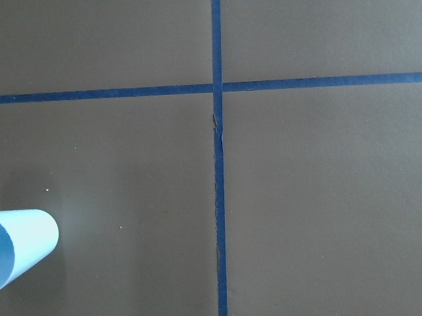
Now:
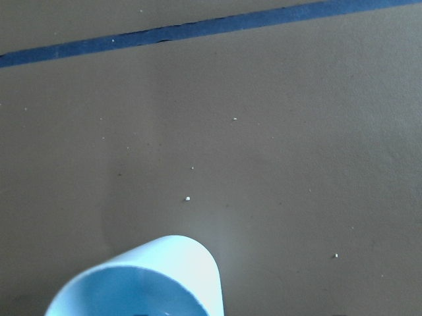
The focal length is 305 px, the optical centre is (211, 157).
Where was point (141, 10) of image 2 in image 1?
[30, 82]
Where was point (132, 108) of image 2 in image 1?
[21, 136]
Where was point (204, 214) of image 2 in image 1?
[54, 199]
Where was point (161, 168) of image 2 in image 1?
[34, 171]
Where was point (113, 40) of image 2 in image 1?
[14, 97]
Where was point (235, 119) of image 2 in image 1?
[74, 148]
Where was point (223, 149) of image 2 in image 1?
[67, 164]
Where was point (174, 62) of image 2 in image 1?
[45, 113]
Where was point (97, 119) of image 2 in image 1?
[2, 141]
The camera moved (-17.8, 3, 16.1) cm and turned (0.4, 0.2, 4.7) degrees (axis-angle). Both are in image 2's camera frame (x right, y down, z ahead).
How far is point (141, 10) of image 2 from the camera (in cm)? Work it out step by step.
Same point in image 1: (30, 82)
Lens distortion: small
With the camera's turn undone = (30, 82) rotated by (-0.4, -0.2, -4.7) degrees = (23, 99)
Shift in x = 23 - 141 = -118 px
Pixels from centre = 23 - 211 = -188 px
Depth = (focal length · move right - pixels from centre · move ahead) / shift = (305 · (-17.8) - (-188) · 16.1) / (-118) = (-5429 - (-3026.8)) / (-118) = -2402.2 / (-118) = 20.4 cm
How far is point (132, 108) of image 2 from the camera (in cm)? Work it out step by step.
Same point in image 1: (21, 136)
Lens distortion: small
With the camera's turn undone = (21, 136) rotated by (-0.4, -0.2, -4.7) degrees = (19, 154)
Shift in x = 19 - 132 = -113 px
Pixels from centre = 19 - 211 = -192 px
Depth = (focal length · move right - pixels from centre · move ahead) / shift = (305 · (-17.8) - (-192) · 16.1) / (-113) = (-5429 - (-3091.2)) / (-113) = -2337.8 / (-113) = 20.7 cm
